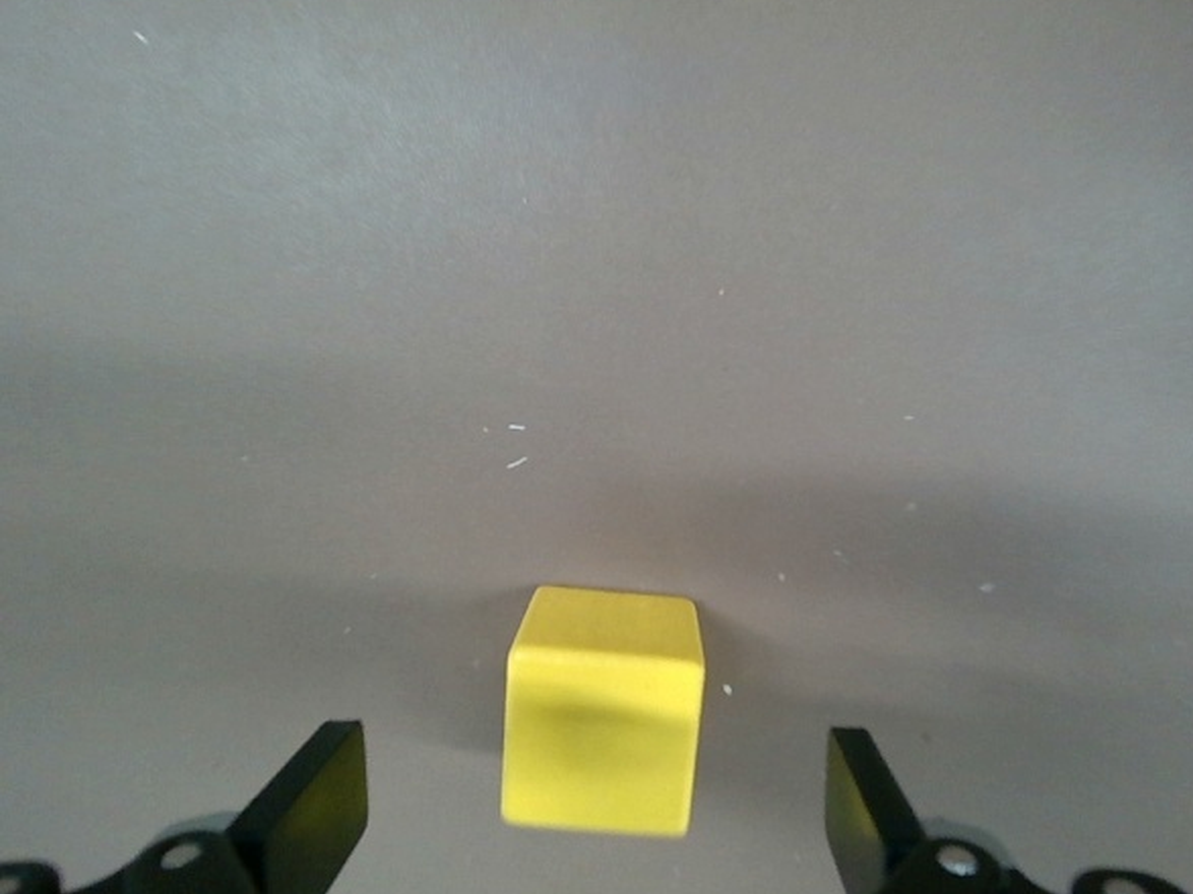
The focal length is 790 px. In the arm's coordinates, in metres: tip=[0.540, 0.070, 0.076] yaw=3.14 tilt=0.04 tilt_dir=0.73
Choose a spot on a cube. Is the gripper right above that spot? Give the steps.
Cube: pixel (606, 665)
Spot straight below the gripper: (615, 679)
Gap right in the image ≈ -0.002 m
Gap up in the image ≈ 0.004 m
Image right, in the arm's axes = (cos(yaw), sin(yaw)) = (cos(3.14), sin(3.14)) = (-1.000, 0.002)
Image up, in the arm's axes = (-sin(yaw), cos(yaw)) = (-0.002, -1.000)
Move = gap right × image right + gap up × image up = -0.002 × (-1.000, 0.002) + 0.004 × (-0.002, -1.000) = (0.002, -0.004) m
Goal = tip + move = (0.540, 0.070) + (0.002, -0.004) = (0.542, 0.066) m
Length of the move = √(0.002² + (-0.004)²) = 0.004 m
Lined up (within 0.02 m)? 0.004 < 0.02, so yes
